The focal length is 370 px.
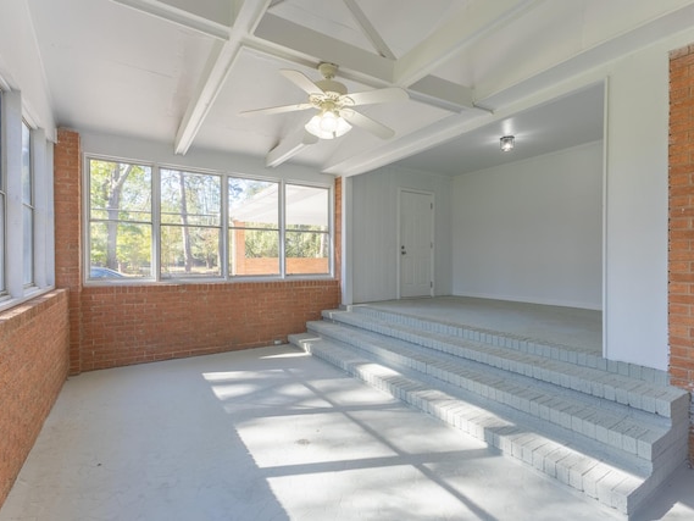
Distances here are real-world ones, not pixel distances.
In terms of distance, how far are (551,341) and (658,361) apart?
96 cm

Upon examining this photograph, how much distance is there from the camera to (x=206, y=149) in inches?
210

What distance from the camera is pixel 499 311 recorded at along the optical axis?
557cm

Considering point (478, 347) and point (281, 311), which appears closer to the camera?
point (478, 347)

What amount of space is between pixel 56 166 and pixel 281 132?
8.99 feet

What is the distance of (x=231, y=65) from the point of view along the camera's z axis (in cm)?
298

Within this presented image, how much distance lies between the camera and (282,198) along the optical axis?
612 cm

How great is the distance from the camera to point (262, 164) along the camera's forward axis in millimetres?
5828

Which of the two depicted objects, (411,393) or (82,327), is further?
(82,327)

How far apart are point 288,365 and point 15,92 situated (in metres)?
3.82

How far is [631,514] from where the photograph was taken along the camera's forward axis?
6.75ft

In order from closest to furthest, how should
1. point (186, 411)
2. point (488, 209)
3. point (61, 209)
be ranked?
1. point (186, 411)
2. point (61, 209)
3. point (488, 209)

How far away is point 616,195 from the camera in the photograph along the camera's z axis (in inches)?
114

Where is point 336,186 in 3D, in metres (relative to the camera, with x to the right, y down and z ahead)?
(-0.20, -1.33, 6.56)

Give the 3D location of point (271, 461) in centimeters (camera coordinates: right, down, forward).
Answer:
(-54, 143, 261)

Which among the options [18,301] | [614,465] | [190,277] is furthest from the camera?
[190,277]

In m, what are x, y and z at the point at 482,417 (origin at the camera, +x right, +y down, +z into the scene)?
(1.11, 1.30, 3.04)

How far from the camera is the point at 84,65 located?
356cm

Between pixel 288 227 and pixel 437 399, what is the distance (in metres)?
3.82

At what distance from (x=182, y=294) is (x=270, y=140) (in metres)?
2.56

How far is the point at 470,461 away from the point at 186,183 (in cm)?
494

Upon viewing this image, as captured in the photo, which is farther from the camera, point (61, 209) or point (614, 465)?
point (61, 209)

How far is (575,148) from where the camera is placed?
19.1 feet
